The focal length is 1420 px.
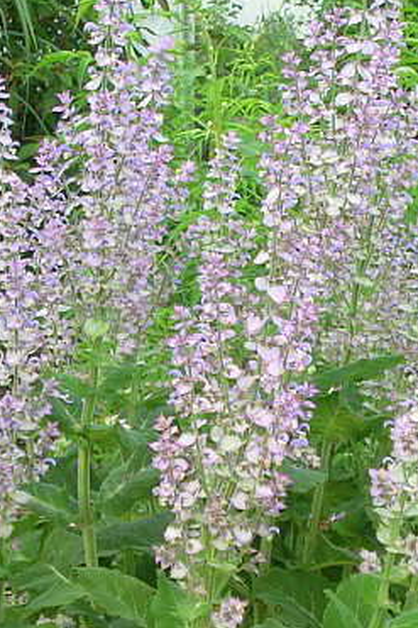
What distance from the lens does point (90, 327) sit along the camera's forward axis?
2.50 m

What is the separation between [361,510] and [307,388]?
0.61 meters

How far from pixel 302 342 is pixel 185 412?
208 mm

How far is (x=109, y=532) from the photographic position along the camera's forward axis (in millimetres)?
2517

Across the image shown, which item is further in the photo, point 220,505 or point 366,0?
point 366,0

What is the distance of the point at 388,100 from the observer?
8.59 ft

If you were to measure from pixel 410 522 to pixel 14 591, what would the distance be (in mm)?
733

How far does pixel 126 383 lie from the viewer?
8.11 ft

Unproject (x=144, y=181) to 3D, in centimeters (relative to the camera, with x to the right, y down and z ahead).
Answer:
(-11, -23, 255)

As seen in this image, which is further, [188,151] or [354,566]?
[188,151]

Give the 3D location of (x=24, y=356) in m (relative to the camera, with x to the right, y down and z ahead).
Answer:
(-0.32, 0.07, 2.47)

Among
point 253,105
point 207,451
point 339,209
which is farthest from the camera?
point 253,105

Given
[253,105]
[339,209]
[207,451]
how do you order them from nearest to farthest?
[207,451]
[339,209]
[253,105]

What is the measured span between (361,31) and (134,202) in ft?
1.78

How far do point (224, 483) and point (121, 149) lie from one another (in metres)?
0.67

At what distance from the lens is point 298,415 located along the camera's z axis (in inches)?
83.4

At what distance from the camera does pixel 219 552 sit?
85.2 inches

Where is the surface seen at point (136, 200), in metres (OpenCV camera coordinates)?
(-0.13, -0.20, 2.54)

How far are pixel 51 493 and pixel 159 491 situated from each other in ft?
1.53

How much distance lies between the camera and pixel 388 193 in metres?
2.67

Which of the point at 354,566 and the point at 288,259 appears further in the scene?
the point at 354,566

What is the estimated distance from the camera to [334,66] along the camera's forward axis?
8.80ft

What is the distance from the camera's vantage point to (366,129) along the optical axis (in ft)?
8.37
